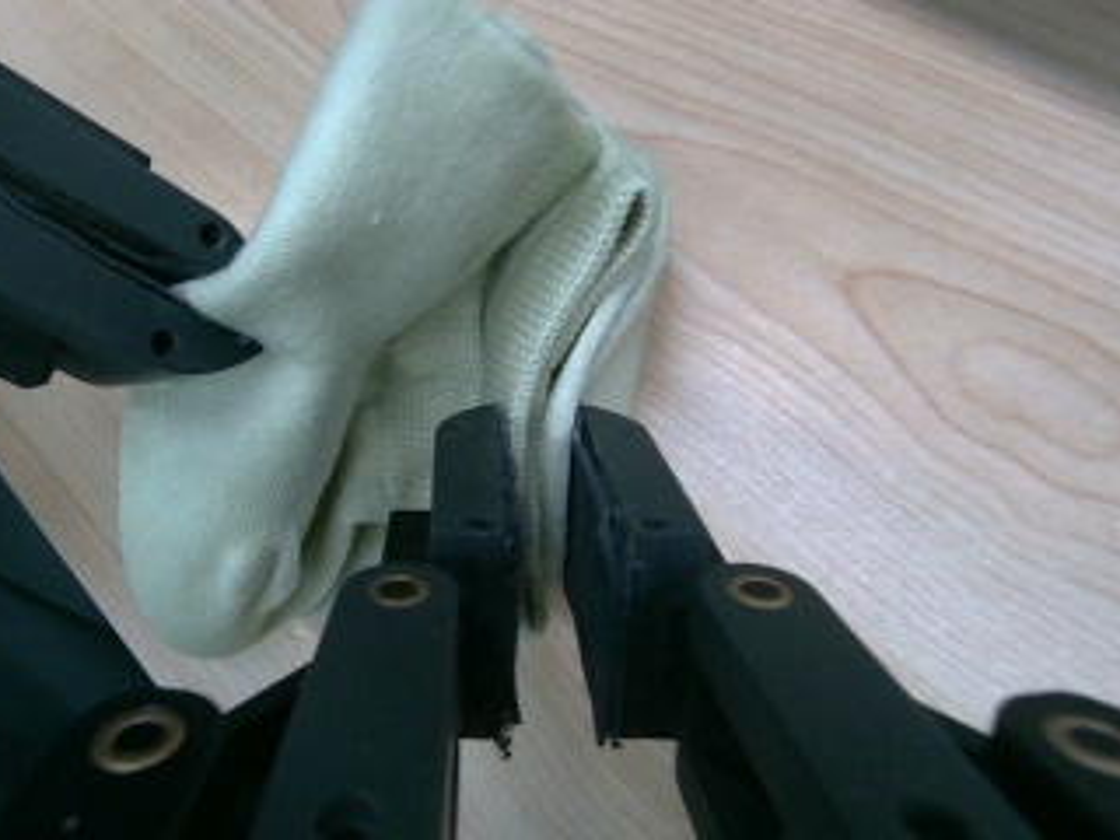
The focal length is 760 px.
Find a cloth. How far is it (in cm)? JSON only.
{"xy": [439, 278], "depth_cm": 8.6}
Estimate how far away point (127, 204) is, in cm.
8.2
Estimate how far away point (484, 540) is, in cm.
6.5
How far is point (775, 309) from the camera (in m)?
0.126
